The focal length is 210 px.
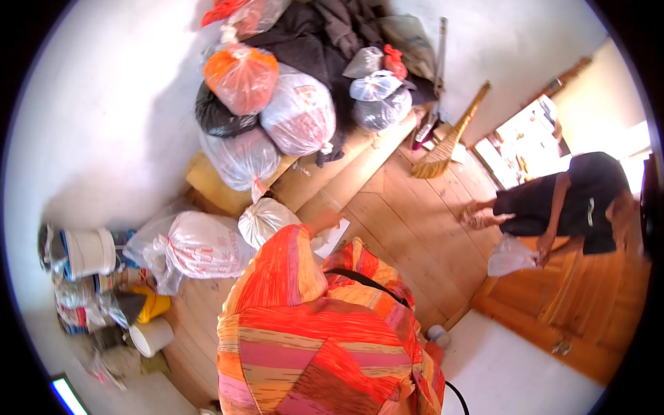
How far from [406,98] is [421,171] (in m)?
0.588

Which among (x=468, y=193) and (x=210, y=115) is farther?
(x=468, y=193)

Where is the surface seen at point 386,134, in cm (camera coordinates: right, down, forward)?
(31.6, -42.5, 117.1)

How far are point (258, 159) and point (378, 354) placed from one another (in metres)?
0.779

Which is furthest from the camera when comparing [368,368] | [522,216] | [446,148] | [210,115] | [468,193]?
[468,193]

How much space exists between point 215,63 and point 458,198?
5.108 feet

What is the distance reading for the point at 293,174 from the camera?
1.130 metres

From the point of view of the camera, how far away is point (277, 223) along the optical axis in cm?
95.9

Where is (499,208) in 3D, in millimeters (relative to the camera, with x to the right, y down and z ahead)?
(963, 7, 948)

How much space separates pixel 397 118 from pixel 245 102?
0.676 metres

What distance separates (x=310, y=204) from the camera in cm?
118.3

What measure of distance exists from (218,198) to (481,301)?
1.804m

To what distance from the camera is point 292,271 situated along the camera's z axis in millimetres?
218

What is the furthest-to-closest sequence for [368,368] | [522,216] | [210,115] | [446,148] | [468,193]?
[468,193] > [446,148] > [522,216] > [210,115] > [368,368]

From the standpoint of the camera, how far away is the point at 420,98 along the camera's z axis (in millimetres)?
1057

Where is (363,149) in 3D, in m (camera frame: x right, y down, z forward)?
(0.175, -0.324, 1.158)

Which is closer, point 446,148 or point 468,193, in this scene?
point 446,148

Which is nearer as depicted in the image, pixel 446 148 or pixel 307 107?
pixel 307 107

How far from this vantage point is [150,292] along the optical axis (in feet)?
4.012

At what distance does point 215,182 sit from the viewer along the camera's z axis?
1006 mm

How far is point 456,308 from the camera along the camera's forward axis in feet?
4.016

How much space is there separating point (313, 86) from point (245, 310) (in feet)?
2.744

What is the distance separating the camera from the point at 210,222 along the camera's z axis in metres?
0.998
